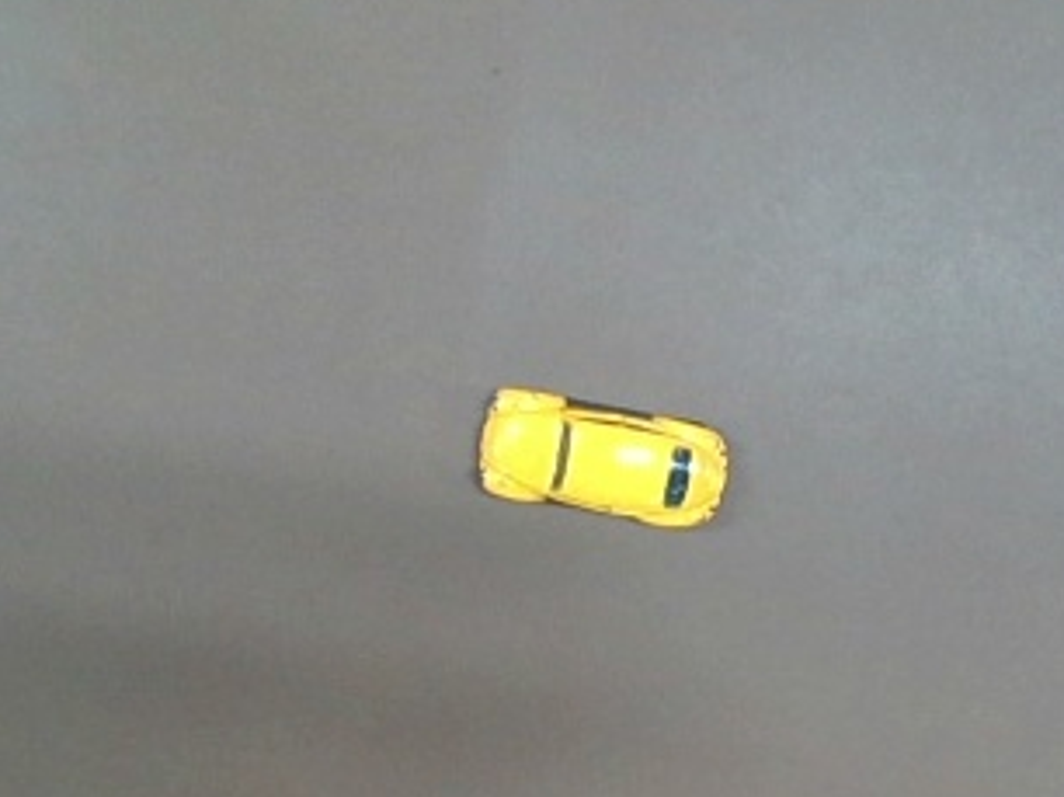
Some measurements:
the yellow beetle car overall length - 10.6 cm.
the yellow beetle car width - 4.5 cm.
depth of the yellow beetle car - 57.5 cm.
